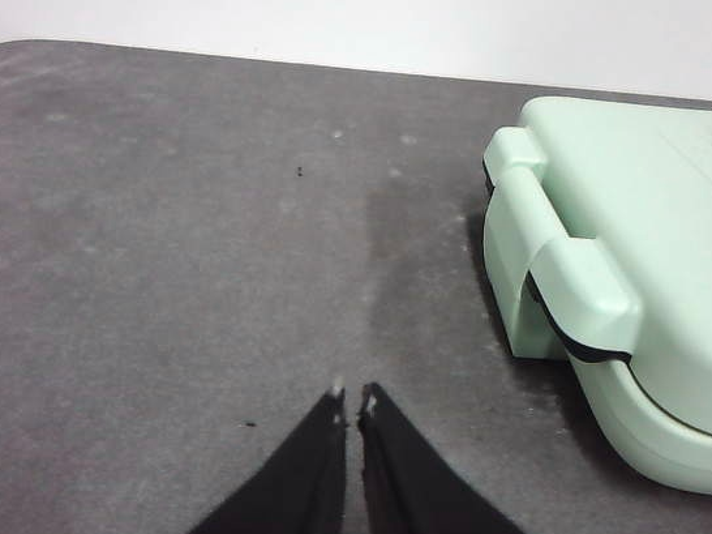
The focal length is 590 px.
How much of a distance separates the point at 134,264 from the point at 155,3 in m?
0.418

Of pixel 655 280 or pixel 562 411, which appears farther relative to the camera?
pixel 562 411

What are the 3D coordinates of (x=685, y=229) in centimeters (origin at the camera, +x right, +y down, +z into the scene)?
(13.9, -1.6, 25.2)

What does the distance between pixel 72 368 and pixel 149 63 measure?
1.512ft

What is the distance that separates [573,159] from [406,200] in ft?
0.495

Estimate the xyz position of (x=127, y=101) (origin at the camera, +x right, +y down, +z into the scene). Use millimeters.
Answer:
(-210, -152, 543)

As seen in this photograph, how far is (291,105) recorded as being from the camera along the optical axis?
57.5cm

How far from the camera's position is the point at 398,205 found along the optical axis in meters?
0.431

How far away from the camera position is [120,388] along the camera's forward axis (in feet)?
0.878

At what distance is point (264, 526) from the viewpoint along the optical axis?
74mm

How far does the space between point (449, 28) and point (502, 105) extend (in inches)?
4.55

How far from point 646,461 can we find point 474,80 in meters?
0.553

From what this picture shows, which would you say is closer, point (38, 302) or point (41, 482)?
point (41, 482)

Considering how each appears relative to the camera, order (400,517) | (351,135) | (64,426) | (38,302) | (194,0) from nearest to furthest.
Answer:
(400,517)
(64,426)
(38,302)
(351,135)
(194,0)

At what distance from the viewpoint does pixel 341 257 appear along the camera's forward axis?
14.52 inches

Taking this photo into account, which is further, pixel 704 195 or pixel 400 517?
pixel 704 195

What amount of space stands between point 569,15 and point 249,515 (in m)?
0.707

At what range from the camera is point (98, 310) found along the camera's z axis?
30.9 cm

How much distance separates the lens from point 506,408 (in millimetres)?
280

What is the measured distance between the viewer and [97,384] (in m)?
0.269

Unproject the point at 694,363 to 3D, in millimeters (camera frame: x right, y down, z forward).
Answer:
(112, 32, 197)

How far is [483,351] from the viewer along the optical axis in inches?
12.23

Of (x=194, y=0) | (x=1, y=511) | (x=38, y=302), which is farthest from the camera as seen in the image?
(x=194, y=0)
